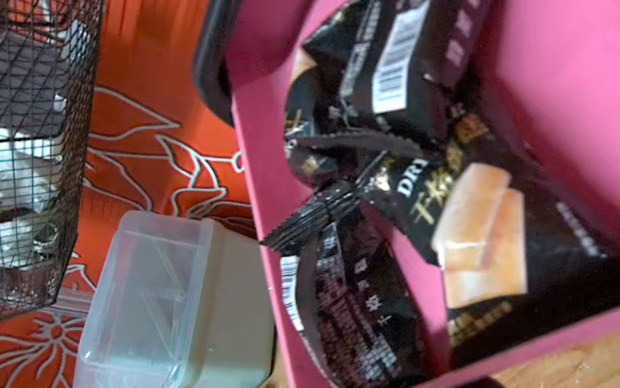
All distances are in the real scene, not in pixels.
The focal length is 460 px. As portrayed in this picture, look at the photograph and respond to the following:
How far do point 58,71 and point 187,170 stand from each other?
0.869ft

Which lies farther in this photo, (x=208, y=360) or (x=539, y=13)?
(x=208, y=360)

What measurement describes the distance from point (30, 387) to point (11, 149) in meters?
0.594

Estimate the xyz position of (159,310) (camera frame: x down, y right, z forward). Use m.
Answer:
(0.134, -0.174, 0.601)

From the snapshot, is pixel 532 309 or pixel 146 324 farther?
pixel 146 324

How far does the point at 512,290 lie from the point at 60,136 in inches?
17.23

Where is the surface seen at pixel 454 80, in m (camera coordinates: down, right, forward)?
(-0.026, 0.035, 0.108)

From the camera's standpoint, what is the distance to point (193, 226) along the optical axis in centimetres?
66.8

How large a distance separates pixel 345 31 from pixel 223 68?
90mm

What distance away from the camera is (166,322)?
23.40 inches

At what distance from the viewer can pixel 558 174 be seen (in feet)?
0.330

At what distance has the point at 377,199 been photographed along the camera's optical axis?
13.1 centimetres

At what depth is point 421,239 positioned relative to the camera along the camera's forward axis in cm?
10.9

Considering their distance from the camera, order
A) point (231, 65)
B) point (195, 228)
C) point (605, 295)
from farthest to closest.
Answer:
1. point (195, 228)
2. point (231, 65)
3. point (605, 295)

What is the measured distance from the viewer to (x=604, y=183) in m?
0.090

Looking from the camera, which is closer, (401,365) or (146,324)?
(401,365)

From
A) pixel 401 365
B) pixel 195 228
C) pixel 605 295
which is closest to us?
pixel 605 295

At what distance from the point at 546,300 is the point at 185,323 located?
55.5 centimetres

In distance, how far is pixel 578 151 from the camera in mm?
95

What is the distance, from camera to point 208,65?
0.219 m

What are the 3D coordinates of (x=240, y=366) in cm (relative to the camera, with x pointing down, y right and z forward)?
(20.4, -8.2, 59.6)

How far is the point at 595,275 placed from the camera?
0.259 feet

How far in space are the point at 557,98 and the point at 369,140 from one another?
0.049m
